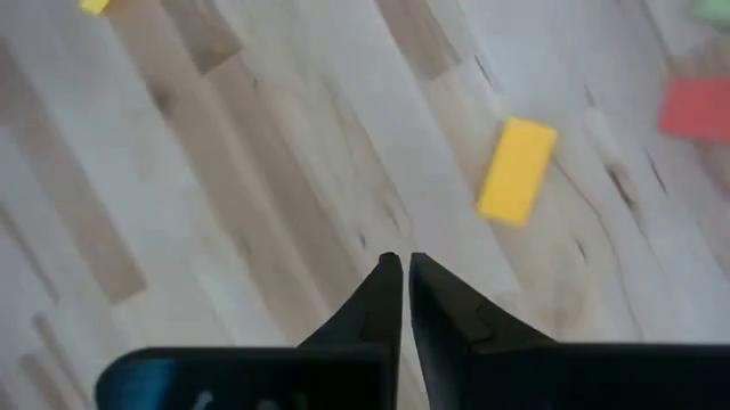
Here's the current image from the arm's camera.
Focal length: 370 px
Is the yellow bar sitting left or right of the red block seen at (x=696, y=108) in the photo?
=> left
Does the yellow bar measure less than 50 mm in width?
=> yes
